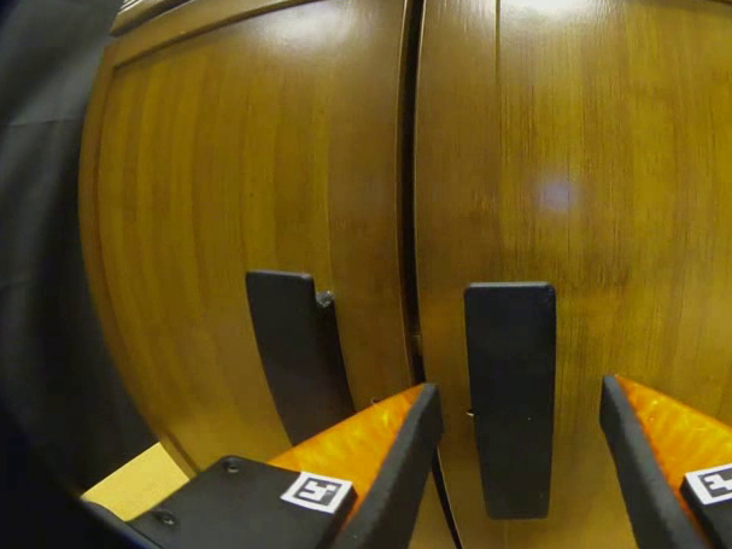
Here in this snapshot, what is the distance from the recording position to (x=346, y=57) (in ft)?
0.620

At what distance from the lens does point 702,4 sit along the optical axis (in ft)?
0.321

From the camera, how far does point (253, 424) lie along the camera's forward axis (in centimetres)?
30.4

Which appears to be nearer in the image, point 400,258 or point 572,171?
point 572,171

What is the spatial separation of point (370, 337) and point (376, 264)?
4.9cm

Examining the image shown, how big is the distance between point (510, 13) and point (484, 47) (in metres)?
0.028

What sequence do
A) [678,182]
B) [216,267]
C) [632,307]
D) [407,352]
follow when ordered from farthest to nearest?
[216,267], [407,352], [632,307], [678,182]

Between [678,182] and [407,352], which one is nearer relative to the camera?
[678,182]

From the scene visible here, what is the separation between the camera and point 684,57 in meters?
0.116

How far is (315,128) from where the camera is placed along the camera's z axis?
0.684ft

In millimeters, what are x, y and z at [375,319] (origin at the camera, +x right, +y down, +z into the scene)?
(5, 29, 221)

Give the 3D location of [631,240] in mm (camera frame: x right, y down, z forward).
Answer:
(129, -16, 156)

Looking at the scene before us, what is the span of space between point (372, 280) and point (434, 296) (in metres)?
0.037

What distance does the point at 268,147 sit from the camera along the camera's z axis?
22.5 cm

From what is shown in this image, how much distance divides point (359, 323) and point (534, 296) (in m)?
0.111

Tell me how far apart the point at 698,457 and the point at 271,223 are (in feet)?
0.790

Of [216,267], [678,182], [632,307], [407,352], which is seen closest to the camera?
[678,182]

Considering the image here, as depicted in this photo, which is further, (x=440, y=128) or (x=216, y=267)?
(x=216, y=267)

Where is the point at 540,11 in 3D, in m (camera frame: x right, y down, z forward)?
(0.077, -0.153, 0.139)

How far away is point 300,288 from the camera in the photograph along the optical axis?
0.197 meters

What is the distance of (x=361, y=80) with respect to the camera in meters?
0.189

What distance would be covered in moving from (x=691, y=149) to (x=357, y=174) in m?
0.180

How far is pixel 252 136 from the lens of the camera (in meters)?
0.228
